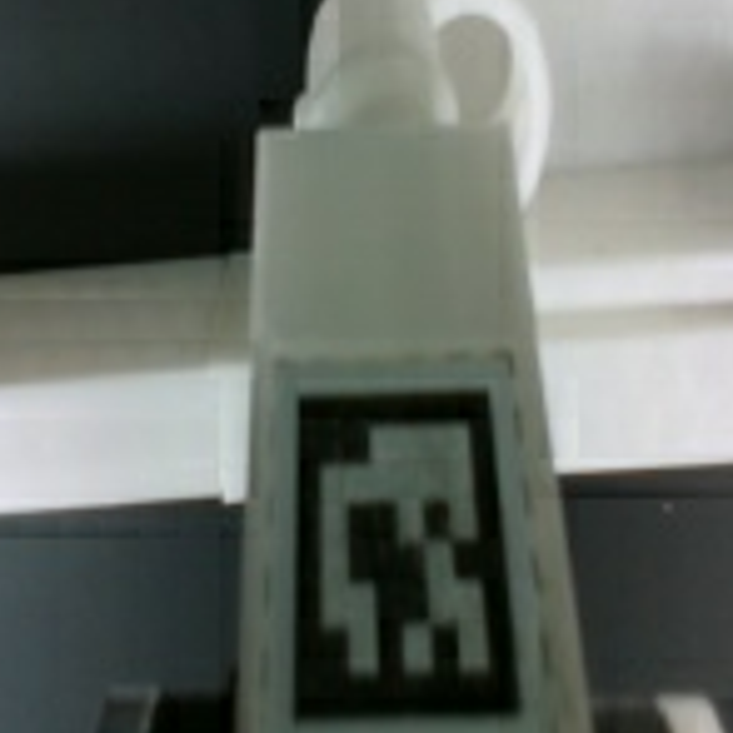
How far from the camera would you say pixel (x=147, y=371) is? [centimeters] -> approximately 17.1 cm
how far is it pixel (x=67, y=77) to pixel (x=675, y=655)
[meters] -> approximately 0.186 m
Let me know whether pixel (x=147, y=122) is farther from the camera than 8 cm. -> yep
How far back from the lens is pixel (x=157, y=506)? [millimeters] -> approximately 218 mm
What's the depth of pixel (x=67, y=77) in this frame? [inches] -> approximately 7.1 in
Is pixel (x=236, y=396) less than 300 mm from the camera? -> yep
